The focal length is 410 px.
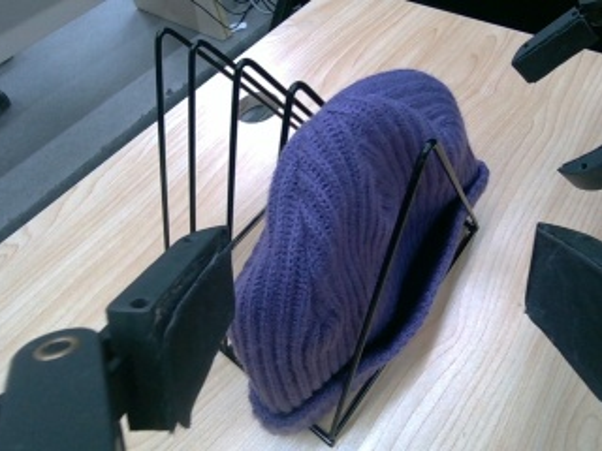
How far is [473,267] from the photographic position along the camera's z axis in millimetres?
294

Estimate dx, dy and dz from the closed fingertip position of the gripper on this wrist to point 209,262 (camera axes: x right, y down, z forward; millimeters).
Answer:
(-39, 0, -26)

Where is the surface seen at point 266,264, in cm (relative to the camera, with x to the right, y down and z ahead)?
(-1.2, 1.4, 14.8)

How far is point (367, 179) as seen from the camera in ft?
0.498

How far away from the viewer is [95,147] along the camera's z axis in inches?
53.24

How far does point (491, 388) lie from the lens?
0.815 feet

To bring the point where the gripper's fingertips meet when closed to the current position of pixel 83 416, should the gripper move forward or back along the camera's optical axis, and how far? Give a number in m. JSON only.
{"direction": "back", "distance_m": 0.060}

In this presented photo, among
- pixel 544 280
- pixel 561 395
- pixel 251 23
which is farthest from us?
pixel 251 23

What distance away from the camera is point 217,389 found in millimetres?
284

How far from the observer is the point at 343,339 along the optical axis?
18.5cm

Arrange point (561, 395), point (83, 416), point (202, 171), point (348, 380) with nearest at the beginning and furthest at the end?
point (83, 416), point (348, 380), point (561, 395), point (202, 171)

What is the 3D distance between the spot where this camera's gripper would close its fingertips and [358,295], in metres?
0.069

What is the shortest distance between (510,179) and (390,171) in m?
0.222

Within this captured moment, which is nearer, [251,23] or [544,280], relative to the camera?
[544,280]

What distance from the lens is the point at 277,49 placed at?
491mm

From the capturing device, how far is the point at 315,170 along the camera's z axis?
14.4cm

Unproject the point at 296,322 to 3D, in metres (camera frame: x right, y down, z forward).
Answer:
(-0.001, 0.036, 0.151)

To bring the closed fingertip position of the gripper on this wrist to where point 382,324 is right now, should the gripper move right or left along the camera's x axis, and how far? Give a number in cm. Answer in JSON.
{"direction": "right", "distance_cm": 2.8}

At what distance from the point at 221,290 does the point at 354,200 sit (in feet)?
0.242

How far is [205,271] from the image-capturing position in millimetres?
83

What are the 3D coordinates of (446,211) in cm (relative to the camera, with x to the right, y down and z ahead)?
(9.5, -0.9, 25.7)

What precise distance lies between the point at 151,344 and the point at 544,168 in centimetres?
35.7

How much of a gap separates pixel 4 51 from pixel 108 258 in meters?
1.078

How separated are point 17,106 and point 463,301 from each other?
1.757 metres

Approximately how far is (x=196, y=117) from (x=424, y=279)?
0.312m

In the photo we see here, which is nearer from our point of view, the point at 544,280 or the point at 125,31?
the point at 544,280
